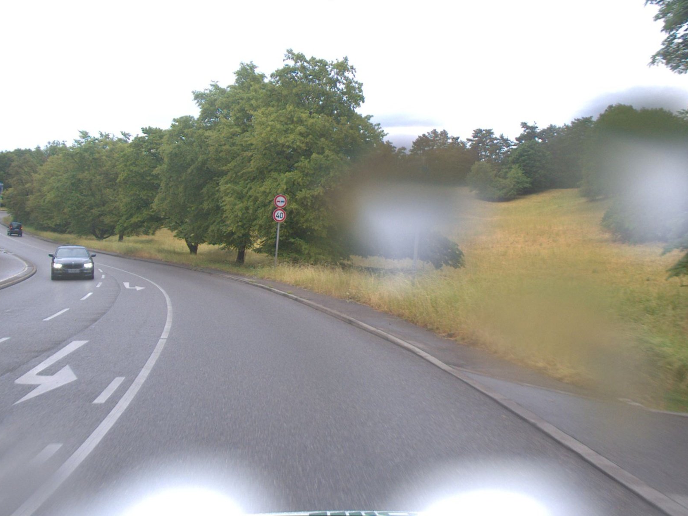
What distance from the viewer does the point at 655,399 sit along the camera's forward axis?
7.67 metres

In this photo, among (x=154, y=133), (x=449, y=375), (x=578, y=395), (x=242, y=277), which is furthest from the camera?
(x=154, y=133)

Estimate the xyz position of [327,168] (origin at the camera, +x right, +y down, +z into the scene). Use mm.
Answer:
(-848, -4281, 34803)

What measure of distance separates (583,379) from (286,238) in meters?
27.3

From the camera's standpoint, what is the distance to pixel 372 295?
61.6ft

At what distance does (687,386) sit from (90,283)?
25562 millimetres

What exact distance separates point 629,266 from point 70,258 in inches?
1276

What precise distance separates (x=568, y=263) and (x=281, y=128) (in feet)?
73.8

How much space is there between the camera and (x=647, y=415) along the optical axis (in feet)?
22.3

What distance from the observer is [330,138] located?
120 feet

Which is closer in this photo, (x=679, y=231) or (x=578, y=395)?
(x=578, y=395)

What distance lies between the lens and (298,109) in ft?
133

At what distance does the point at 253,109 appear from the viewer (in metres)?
43.7

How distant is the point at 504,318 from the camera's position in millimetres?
12294

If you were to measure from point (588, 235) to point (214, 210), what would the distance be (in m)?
40.6

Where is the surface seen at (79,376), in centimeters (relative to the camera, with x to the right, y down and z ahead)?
(-331, 141, 863)

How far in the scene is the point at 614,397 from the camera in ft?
25.8

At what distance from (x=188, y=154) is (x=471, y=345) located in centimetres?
3639

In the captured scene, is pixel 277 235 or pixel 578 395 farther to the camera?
pixel 277 235

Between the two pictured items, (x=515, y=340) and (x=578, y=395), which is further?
(x=515, y=340)

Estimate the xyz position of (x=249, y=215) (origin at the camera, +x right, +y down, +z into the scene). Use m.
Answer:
(-4.93, -2.14, 36.23)

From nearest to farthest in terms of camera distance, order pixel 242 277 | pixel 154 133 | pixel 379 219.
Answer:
pixel 242 277
pixel 379 219
pixel 154 133

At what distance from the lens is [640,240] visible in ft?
55.3
